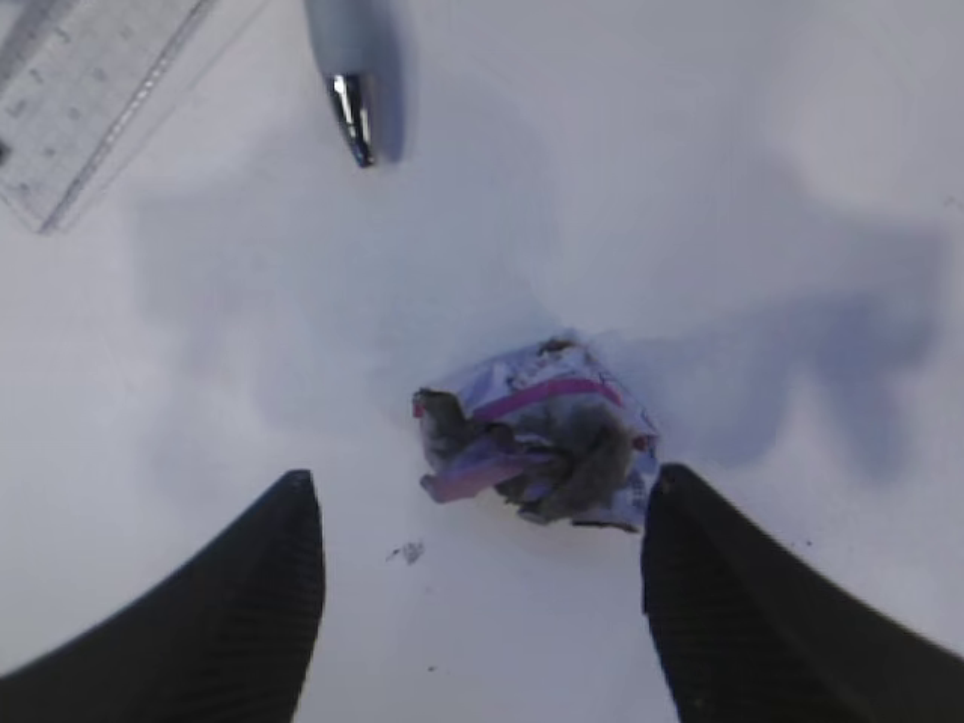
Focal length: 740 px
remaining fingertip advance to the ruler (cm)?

approximately 5 centimeters

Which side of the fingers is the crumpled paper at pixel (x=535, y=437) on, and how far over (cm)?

right 1 centimeter

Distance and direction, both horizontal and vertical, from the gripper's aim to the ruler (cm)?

left 7 centimeters, up 6 centimeters

